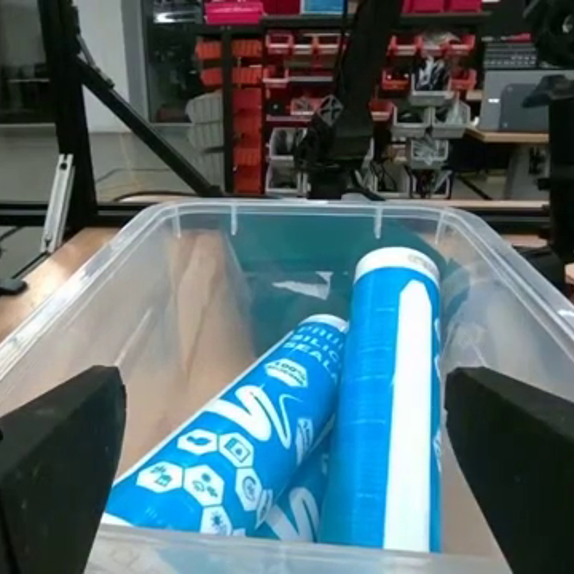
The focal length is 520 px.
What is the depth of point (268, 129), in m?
2.43
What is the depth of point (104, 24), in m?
4.67
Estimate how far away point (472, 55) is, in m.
2.02
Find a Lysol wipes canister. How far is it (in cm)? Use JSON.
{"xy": [206, 485], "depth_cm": 16.3}
